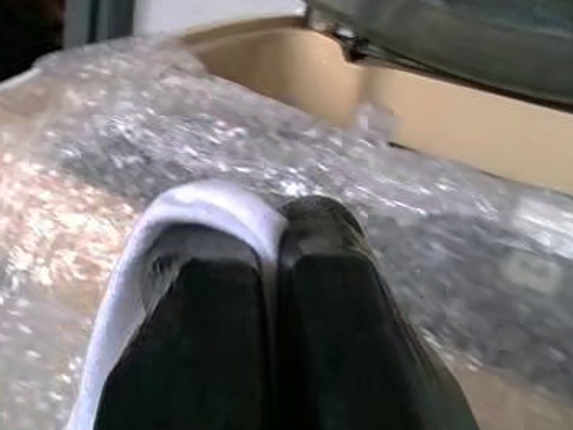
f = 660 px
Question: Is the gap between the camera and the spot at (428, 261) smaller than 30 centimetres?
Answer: yes

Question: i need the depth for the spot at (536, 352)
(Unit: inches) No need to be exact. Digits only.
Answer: 8

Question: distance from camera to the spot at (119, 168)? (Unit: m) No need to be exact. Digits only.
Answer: 0.25

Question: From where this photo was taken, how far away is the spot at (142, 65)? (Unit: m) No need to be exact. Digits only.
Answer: 0.32

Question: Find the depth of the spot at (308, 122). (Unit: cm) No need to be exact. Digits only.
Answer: 27

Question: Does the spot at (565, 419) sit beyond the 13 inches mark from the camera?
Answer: no

